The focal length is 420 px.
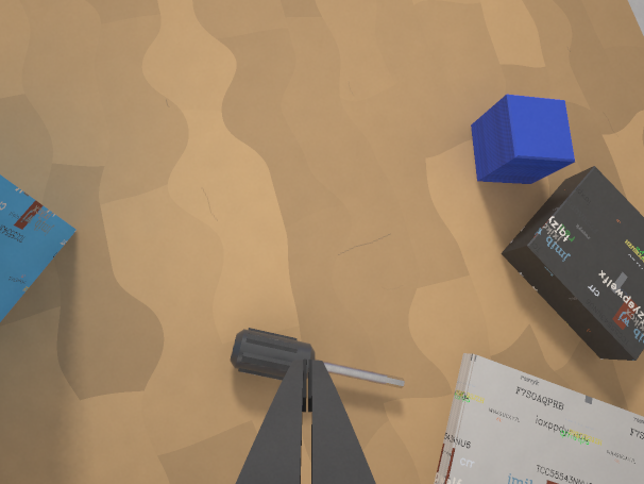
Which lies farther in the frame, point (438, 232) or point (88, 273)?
point (438, 232)

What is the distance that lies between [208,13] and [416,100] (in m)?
0.139

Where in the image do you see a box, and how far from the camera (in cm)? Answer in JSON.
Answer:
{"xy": [593, 264], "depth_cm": 24.7}

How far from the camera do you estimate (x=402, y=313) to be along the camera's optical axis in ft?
0.794

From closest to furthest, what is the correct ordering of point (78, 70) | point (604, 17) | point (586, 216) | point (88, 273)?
point (88, 273) < point (78, 70) < point (586, 216) < point (604, 17)

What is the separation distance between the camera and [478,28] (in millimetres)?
300

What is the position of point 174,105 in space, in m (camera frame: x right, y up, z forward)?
(-0.083, 0.077, 0.239)

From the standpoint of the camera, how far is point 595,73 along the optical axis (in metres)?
0.314

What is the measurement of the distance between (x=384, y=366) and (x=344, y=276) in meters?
0.054

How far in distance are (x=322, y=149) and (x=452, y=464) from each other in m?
0.185

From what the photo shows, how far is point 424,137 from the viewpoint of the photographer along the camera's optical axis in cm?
27.1

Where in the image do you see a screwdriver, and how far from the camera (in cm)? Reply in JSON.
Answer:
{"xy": [281, 352], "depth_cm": 20.4}

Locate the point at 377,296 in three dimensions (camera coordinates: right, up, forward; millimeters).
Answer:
(32, -31, 241)

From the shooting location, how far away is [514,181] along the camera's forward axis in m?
0.273

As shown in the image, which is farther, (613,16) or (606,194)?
(613,16)

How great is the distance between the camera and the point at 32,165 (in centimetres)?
21.6

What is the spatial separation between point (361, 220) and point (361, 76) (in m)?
0.096

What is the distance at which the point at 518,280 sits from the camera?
0.862 feet

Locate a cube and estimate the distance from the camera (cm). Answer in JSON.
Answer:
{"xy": [522, 139], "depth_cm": 23.8}

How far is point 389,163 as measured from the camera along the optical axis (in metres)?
0.261
